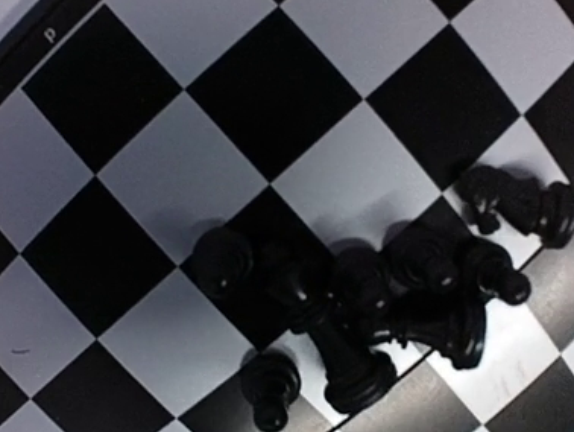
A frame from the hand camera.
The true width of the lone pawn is 15 mm.
